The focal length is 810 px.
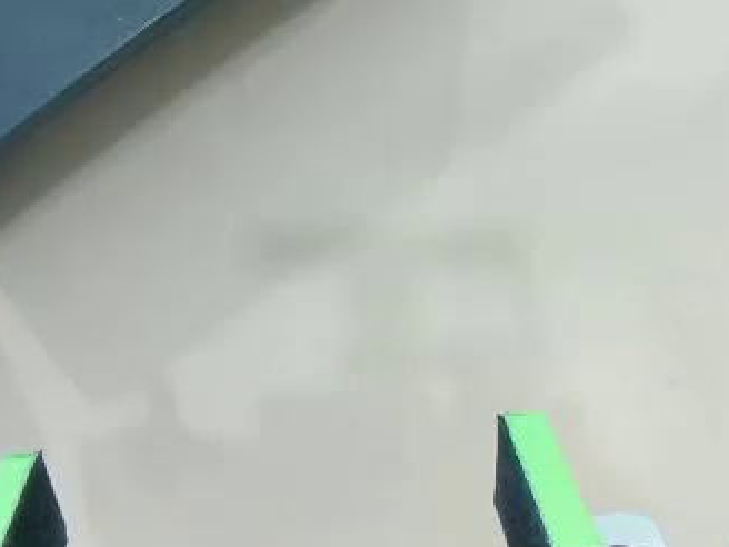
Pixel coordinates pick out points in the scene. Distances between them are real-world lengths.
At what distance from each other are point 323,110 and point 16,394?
0.452ft

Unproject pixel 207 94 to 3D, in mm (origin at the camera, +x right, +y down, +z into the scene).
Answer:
(-50, -57, 250)

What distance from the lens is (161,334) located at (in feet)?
0.81

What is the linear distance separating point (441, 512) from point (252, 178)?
0.12 metres

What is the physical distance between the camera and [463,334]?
245 millimetres

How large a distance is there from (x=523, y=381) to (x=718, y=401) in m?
0.07

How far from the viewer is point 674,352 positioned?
0.796 ft

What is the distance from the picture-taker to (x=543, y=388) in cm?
24.4

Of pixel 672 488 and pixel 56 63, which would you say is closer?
pixel 56 63

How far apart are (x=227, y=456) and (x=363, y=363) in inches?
2.03

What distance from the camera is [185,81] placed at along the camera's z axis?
0.821ft

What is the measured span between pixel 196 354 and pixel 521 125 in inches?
4.88

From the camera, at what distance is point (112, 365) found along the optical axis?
24.8 cm

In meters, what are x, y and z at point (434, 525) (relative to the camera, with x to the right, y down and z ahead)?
(0.023, 0.078, 0.243)

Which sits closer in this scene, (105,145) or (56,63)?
(56,63)

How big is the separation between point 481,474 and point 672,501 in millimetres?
64

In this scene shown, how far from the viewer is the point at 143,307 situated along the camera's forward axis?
9.78 inches

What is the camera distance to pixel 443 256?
0.807ft

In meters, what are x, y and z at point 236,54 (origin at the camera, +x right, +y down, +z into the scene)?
(-0.040, -0.070, 0.250)

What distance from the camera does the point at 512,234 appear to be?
0.805 feet
